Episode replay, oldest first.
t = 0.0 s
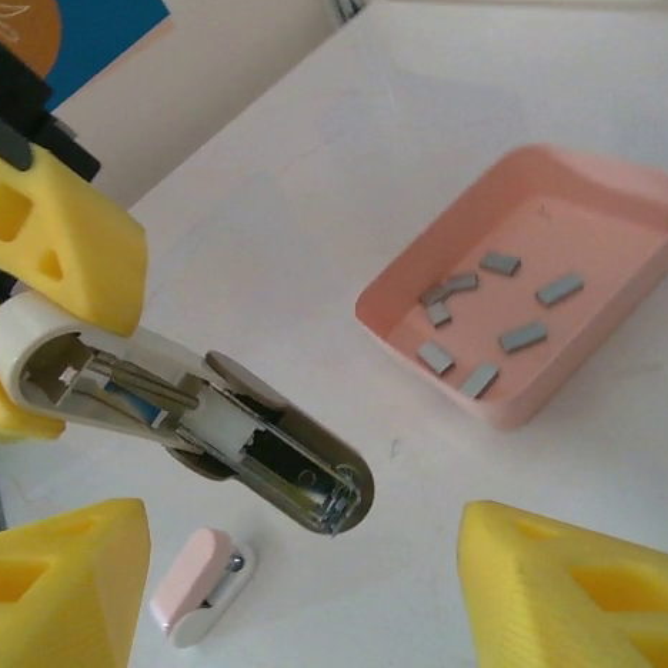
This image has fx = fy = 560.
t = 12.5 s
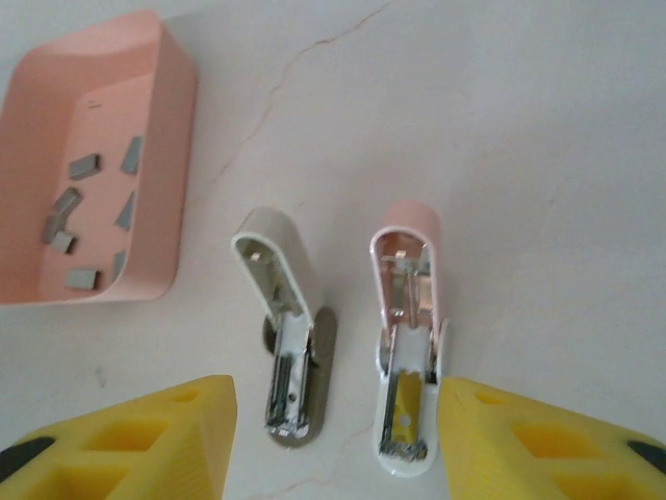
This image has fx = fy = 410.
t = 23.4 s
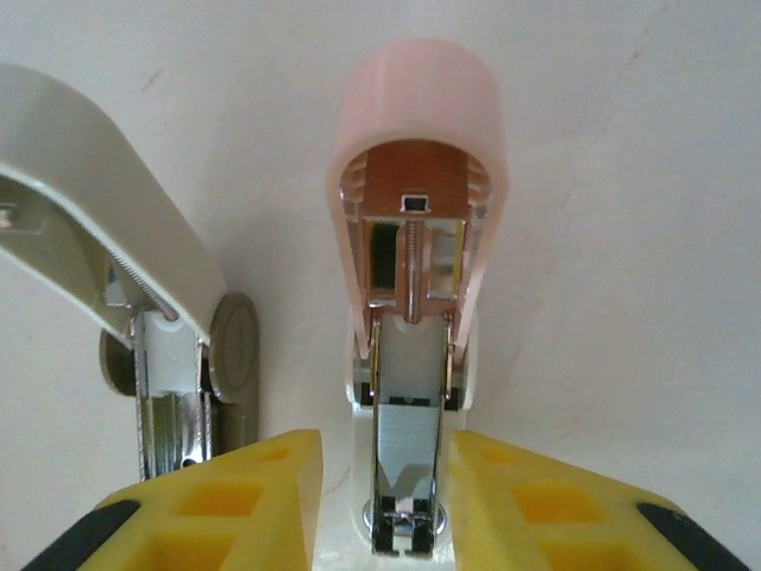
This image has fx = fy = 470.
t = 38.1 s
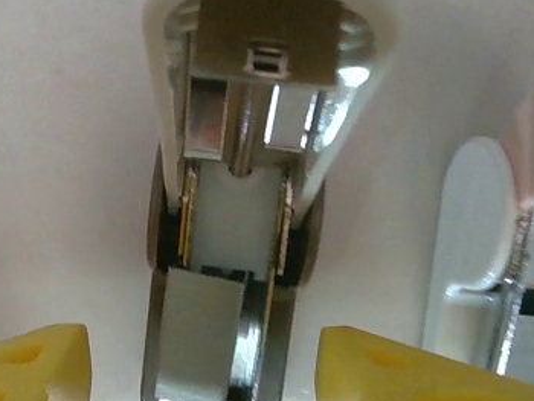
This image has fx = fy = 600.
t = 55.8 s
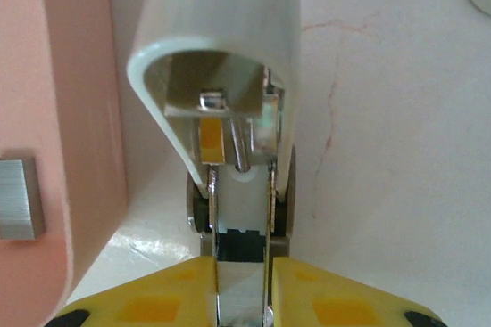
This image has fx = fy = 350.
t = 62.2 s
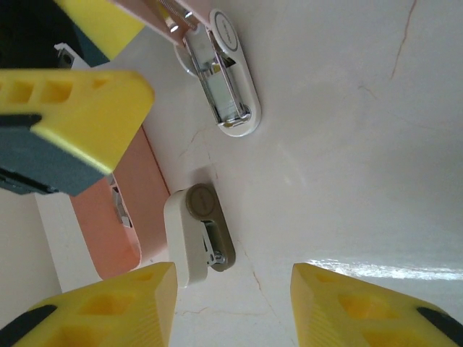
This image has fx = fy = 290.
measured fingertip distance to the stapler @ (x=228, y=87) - 10.4 cm
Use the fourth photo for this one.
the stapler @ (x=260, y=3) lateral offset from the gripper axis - right 0.4 cm
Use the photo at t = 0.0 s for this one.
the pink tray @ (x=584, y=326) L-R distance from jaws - right 14.6 cm
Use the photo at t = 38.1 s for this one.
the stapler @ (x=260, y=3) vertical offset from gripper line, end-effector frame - up 5.9 cm
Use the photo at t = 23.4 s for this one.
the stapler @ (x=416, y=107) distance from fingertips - 6.9 cm
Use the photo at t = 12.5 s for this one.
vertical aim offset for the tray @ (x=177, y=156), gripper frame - up 1.1 cm
